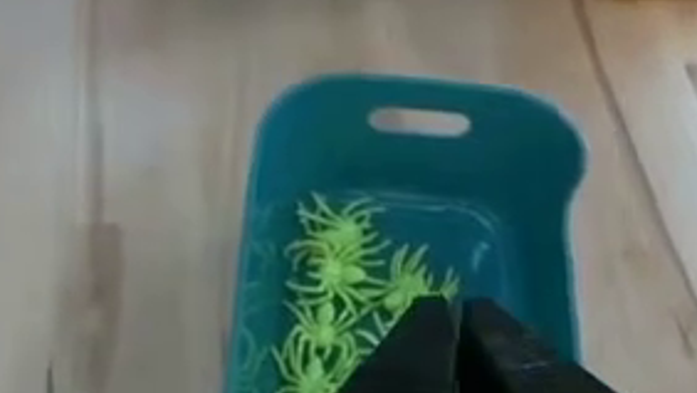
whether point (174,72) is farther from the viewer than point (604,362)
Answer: Yes
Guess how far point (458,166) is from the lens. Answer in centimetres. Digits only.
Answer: 28.5
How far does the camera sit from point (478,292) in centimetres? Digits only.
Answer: 28.0
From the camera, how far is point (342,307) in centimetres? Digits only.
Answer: 27.0
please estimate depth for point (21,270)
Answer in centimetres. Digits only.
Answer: 28.0
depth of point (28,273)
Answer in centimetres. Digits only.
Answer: 28.0
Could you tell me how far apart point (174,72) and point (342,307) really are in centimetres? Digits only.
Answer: 12.3
